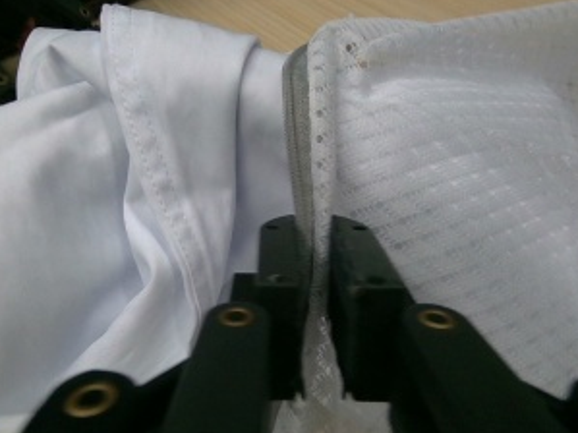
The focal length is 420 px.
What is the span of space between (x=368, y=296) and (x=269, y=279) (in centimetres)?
1.8

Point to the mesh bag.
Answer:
(480,180)

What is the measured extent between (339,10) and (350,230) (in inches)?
10.08

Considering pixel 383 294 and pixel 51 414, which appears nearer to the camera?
pixel 51 414

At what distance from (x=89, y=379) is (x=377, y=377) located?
0.047 m

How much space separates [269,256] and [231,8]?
283 mm

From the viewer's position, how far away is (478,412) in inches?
1.93

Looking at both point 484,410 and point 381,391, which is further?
point 381,391

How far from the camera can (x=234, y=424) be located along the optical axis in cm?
4.7

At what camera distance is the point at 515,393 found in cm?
5.2

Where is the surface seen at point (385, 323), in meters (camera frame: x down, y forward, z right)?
(0.018, 0.073, 0.016)

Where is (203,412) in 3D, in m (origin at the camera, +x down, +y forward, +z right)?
(0.023, 0.049, -0.010)

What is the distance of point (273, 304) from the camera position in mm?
74

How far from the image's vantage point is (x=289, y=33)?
29.0 cm

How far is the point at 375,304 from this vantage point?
0.072m

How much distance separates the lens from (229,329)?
64 millimetres

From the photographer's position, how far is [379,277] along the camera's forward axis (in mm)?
76

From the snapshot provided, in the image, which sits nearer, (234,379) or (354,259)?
(234,379)
